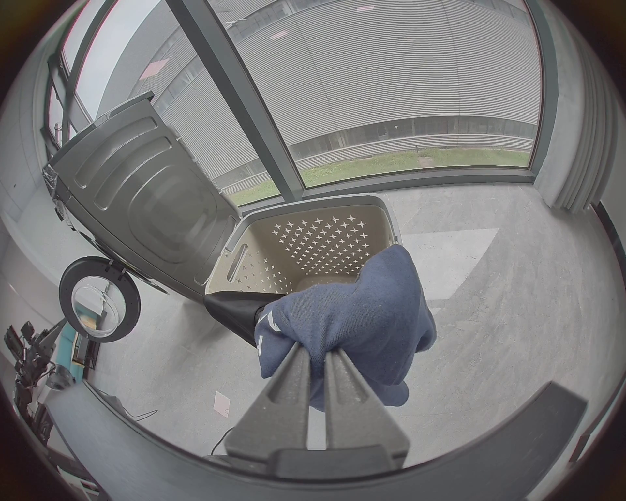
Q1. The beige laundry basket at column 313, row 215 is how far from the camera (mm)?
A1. 392 millimetres

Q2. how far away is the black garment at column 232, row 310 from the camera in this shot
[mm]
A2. 282 millimetres

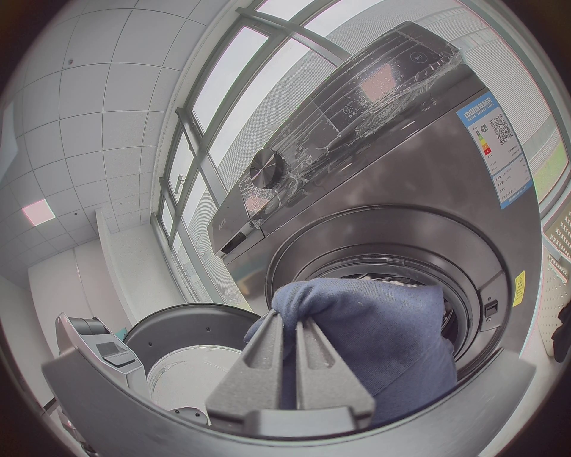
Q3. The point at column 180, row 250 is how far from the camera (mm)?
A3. 2860 millimetres

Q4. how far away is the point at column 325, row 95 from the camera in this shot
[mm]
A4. 146 millimetres

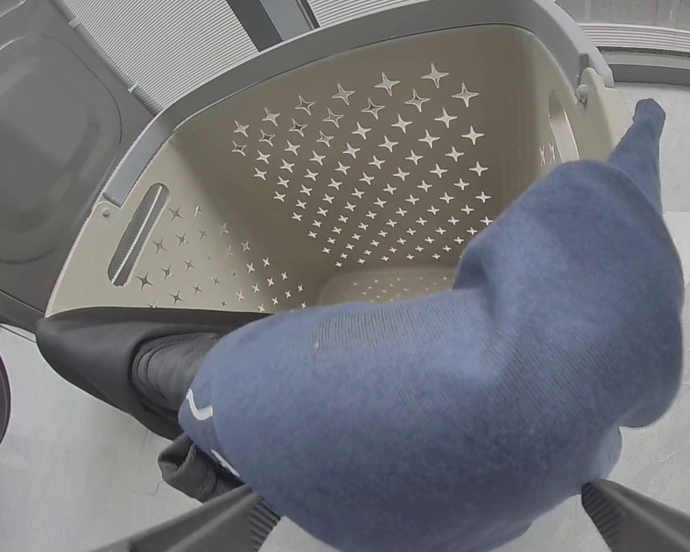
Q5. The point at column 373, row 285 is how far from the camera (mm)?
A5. 497 millimetres

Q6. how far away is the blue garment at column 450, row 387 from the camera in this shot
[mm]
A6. 51 millimetres

